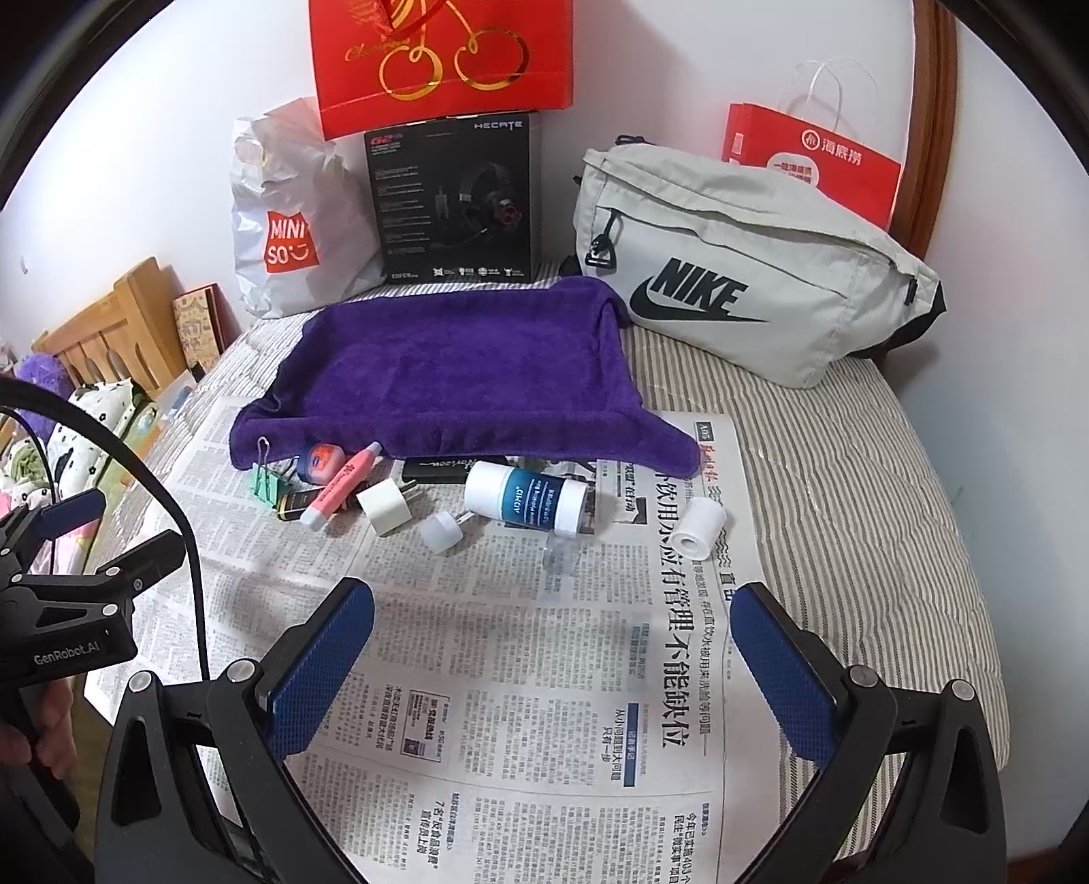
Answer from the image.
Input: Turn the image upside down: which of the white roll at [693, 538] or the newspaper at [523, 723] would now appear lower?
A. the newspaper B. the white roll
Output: B. the white roll
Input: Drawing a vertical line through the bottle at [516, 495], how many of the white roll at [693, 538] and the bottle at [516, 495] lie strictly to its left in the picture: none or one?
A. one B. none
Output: B. none
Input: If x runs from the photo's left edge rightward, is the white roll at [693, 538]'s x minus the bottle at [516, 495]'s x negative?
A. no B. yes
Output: A. no
